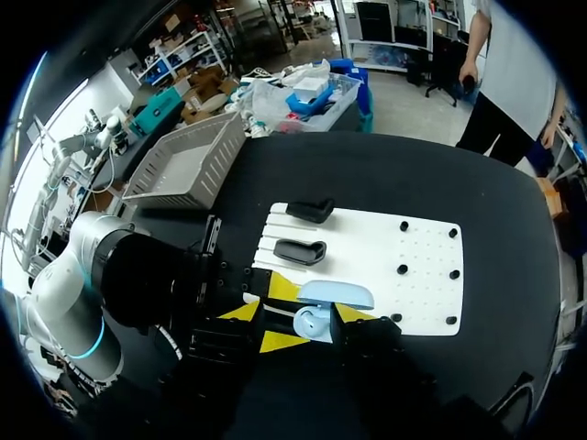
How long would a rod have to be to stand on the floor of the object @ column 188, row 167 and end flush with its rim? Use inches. 3.1
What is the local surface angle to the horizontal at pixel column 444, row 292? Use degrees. 1
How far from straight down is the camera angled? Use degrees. 32
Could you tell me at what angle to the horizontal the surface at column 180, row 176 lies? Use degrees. 1
